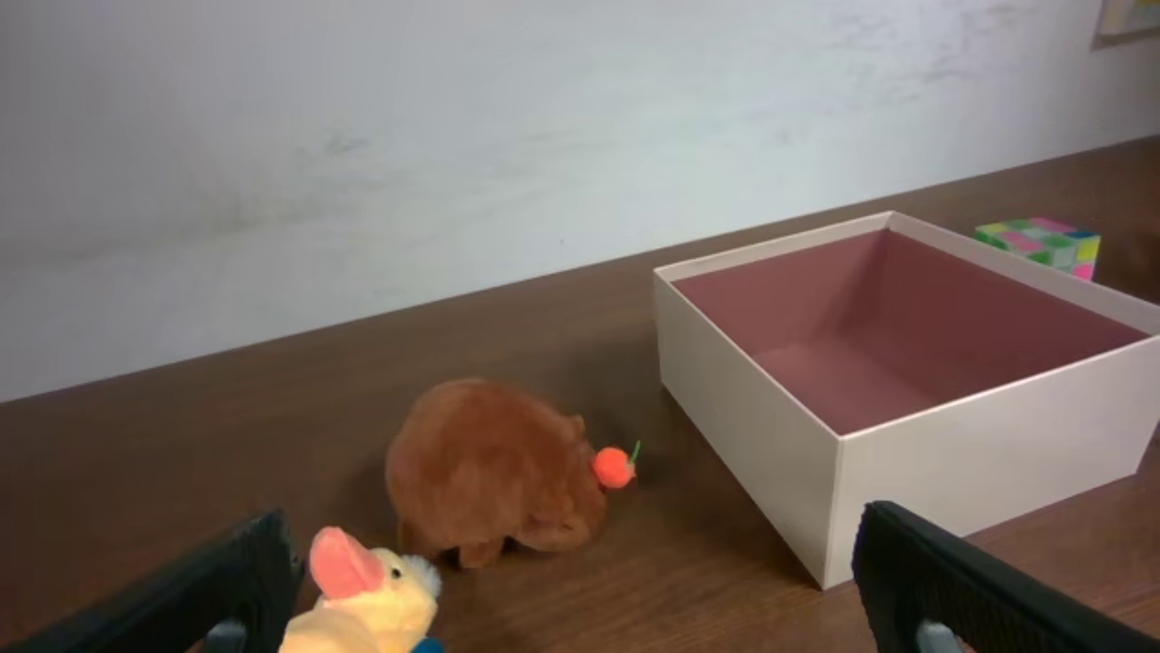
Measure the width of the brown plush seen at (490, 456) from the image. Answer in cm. Approximately 10.5 cm.
